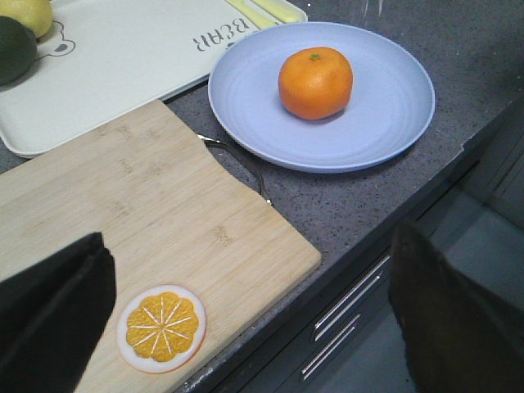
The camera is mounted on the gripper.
How far is the plate seen at <388, 114> away from the orange seen at <315, 77>? Tell me briefly.
Close to 0.095 m.
0.13 m wide hole, the orange seen at <315, 77> pass or not
Write 1 for yes and 0 for no.
1
